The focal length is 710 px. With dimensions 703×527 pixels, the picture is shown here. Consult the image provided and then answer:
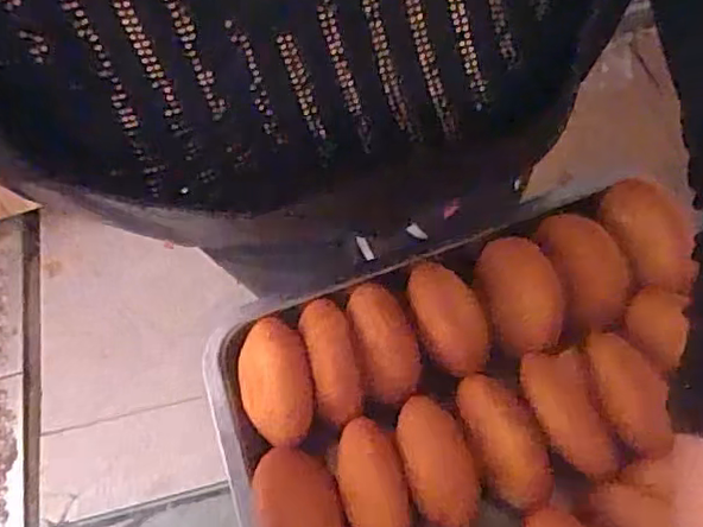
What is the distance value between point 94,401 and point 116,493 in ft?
0.604

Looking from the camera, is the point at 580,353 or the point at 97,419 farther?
the point at 97,419

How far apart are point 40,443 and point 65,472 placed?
2.92 inches

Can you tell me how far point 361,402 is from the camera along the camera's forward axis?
1.468 ft

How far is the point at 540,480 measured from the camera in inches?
16.29

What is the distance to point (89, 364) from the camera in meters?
1.410

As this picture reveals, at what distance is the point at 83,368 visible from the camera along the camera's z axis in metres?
1.405

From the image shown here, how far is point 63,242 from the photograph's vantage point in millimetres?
1510

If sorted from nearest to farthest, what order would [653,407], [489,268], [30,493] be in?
[653,407]
[489,268]
[30,493]

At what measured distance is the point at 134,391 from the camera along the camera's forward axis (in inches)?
54.40

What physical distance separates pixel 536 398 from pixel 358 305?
0.126 m

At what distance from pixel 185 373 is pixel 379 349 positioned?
3.300 ft

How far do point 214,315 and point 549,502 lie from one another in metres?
1.083

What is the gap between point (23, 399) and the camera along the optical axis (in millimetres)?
1363

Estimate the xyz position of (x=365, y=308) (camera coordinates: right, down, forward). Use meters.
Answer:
(0.009, 0.029, 0.461)

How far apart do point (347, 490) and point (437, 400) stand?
77mm

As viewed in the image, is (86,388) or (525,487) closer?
(525,487)

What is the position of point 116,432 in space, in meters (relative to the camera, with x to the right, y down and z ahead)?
(-0.434, 0.314, 1.345)

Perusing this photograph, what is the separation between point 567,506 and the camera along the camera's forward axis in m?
0.403

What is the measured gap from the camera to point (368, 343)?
1.492 ft

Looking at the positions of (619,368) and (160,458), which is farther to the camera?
(160,458)

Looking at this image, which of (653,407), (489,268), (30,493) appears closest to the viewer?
(653,407)

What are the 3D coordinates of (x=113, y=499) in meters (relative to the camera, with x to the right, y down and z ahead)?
(-0.421, 0.418, 1.284)
